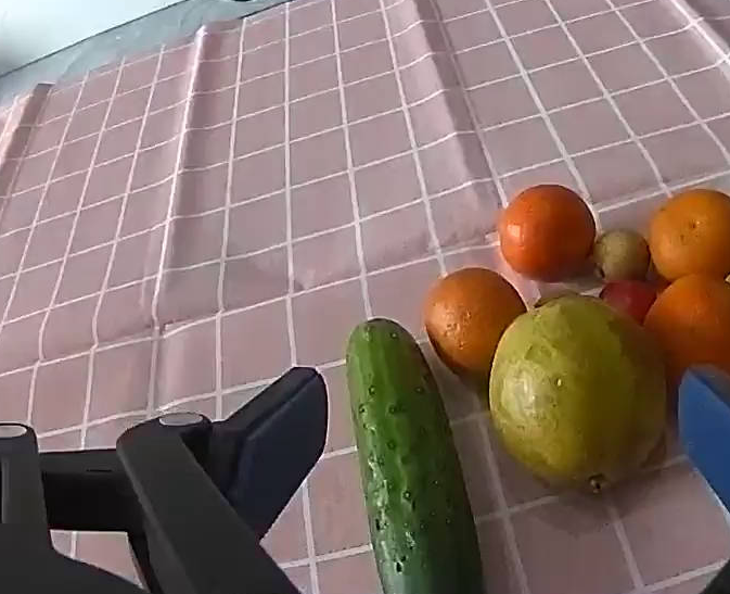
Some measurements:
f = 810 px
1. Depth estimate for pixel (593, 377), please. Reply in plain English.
In camera coordinates, pixel (593, 377) has a depth of 25.7 cm.
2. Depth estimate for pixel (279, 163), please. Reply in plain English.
In camera coordinates, pixel (279, 163) has a depth of 48.8 cm.
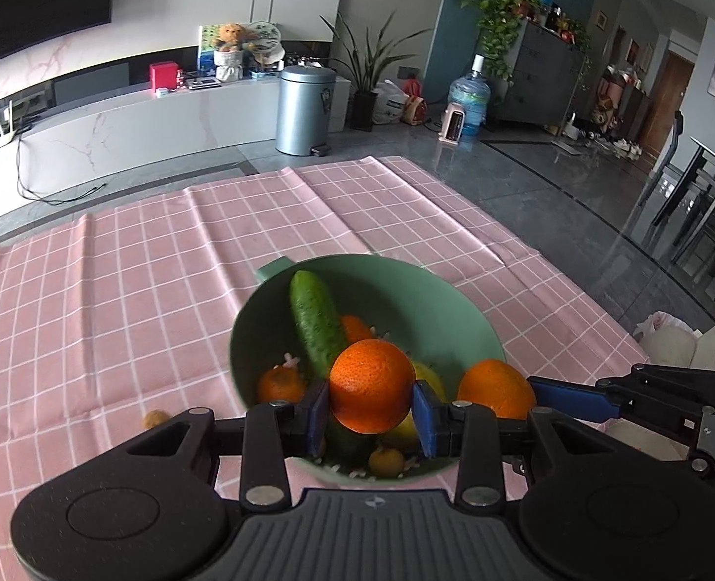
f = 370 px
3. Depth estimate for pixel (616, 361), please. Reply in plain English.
In camera coordinates, pixel (616, 361) has a depth of 37.4 cm.
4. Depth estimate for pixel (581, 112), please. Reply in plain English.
In camera coordinates, pixel (581, 112) has a depth of 322.1 cm.
